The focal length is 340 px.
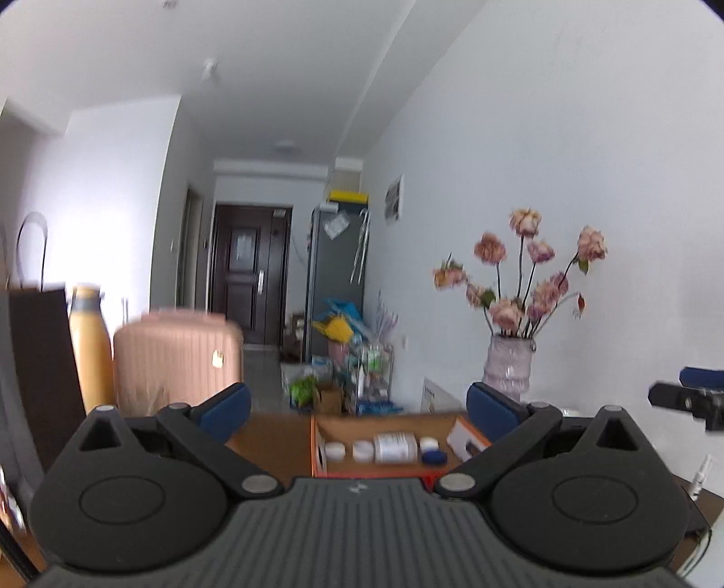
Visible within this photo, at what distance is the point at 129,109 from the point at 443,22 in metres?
2.77

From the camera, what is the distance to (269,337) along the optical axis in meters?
4.84

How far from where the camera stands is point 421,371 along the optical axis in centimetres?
190.9

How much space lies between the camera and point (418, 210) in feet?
6.80

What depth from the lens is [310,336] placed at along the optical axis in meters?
3.29

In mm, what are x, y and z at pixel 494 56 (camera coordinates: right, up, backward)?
(600, 1105, -1127)

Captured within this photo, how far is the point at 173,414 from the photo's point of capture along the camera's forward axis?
8.4 cm

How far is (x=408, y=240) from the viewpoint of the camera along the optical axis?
2.24 m

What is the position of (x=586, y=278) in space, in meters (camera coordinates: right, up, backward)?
(0.622, 0.067, -0.783)

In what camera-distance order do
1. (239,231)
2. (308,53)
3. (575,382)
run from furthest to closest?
(239,231)
(308,53)
(575,382)

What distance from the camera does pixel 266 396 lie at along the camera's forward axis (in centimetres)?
293.1

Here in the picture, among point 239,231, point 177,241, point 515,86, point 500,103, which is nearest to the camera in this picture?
point 515,86

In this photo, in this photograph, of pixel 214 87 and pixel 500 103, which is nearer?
pixel 500 103

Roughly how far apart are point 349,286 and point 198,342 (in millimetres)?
2715

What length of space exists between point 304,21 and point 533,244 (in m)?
1.95

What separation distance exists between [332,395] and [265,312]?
8.904ft

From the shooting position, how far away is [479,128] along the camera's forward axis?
4.370ft

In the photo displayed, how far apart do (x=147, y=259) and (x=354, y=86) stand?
221.2cm

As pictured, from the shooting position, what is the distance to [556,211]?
900mm

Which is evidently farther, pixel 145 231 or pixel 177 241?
pixel 177 241

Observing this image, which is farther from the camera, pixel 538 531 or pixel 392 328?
pixel 392 328

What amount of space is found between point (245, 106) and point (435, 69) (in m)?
1.85

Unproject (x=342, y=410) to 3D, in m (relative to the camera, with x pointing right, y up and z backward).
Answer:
(-0.135, -0.809, -2.475)
